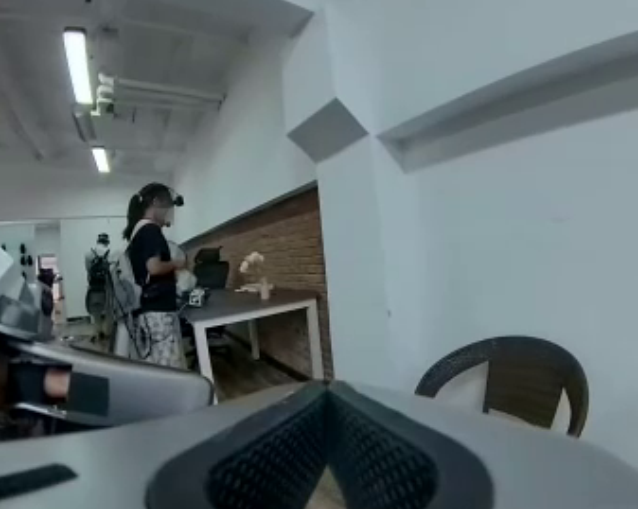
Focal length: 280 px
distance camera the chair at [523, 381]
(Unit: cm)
Roughly 76.0 centimetres from the viewpoint.
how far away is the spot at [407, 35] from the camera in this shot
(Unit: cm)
90.6 centimetres or so.
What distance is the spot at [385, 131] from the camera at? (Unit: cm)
107.1 centimetres, roughly.
